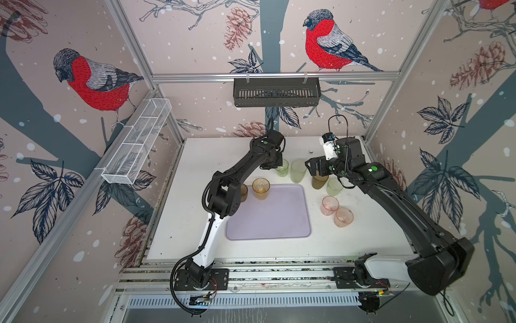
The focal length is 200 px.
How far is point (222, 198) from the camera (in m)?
0.607
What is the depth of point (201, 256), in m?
0.635
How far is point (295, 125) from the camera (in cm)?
120.8
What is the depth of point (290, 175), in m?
1.011
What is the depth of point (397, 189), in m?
0.487
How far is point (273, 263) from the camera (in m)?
0.805
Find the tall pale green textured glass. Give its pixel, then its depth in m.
(297, 171), 0.931 m
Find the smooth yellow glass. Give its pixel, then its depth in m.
(261, 186), 0.981 m
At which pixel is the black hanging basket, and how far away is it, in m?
(291, 92), 1.077 m
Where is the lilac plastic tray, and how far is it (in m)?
(271, 211), 0.917 m
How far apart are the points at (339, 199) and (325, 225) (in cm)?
16.7
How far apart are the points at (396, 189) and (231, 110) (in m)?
0.884
